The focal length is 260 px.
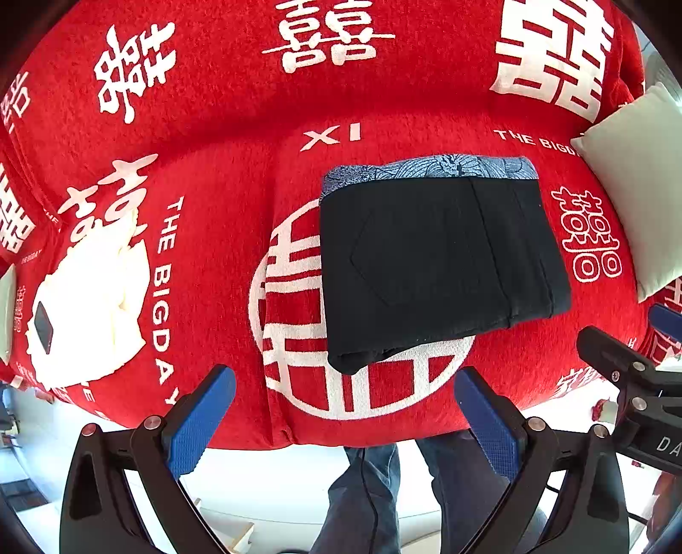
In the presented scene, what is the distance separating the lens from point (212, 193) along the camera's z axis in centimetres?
36.8

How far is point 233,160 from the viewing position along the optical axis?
0.391m

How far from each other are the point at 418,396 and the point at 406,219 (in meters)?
0.198

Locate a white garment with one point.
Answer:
[90, 307]

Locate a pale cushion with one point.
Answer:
(635, 188)

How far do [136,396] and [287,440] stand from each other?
252mm

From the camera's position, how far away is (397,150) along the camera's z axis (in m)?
0.353

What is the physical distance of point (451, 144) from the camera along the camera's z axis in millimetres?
348

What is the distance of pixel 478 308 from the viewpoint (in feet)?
0.726

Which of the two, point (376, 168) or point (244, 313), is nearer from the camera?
point (376, 168)

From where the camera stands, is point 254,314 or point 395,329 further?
point 254,314

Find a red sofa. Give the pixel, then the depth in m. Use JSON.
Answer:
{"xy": [239, 179], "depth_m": 0.381}

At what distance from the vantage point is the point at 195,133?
358 mm

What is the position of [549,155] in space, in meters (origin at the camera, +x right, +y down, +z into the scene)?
(0.396, -0.260, 0.338)

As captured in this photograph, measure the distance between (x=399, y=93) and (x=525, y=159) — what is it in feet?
0.776

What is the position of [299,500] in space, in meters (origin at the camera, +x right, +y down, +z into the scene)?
(-0.158, 0.742, 0.706)

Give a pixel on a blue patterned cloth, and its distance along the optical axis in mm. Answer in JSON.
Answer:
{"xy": [426, 167], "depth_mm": 247}

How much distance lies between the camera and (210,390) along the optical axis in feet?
0.287

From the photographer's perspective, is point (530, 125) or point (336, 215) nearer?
point (336, 215)

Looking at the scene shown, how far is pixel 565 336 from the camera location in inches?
10.57
